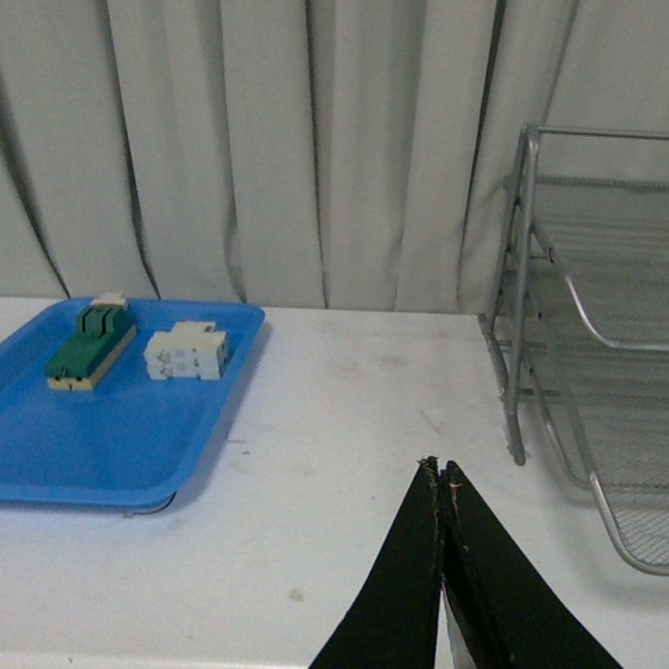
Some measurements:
* **the green-and-cream switch @ x=89, y=344 size along longest axis:** 123 millimeters.
* **farther object (the flat blue tray @ x=18, y=446 | the white blocky component @ x=183, y=353):** The white blocky component.
* **the white blocky component @ x=183, y=353 width estimate:** 83 millimeters.
